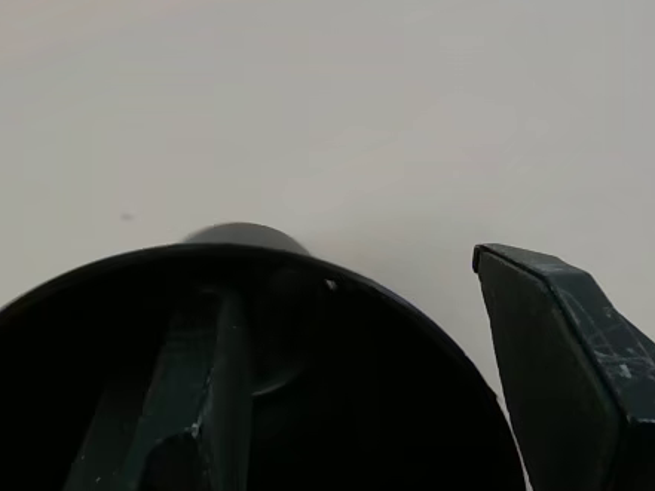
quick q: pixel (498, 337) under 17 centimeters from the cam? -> yes
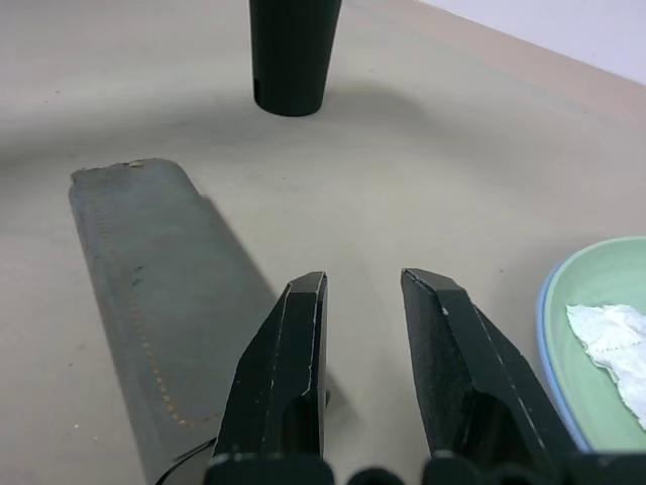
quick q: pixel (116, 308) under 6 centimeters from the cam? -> no
